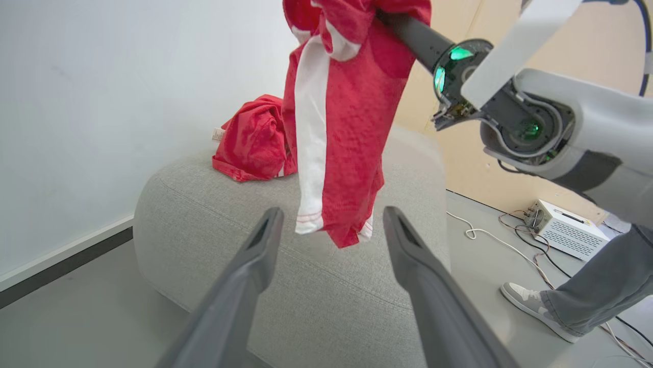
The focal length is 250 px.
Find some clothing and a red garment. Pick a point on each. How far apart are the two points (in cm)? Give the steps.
Clothing: at (579, 299), depth ≈ 76.2 cm
Red garment: at (250, 157), depth ≈ 40.2 cm
Difference across the image ≈ 101.6 cm
Depth difference = 76.2 - 40.2 = 36.0 cm
Total distance = √(difference across the image² + depth difference²) = √(101.6² + 36.0²) = 107.8 cm
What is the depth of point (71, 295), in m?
0.516
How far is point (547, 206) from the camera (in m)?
1.503
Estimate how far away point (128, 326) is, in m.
0.500
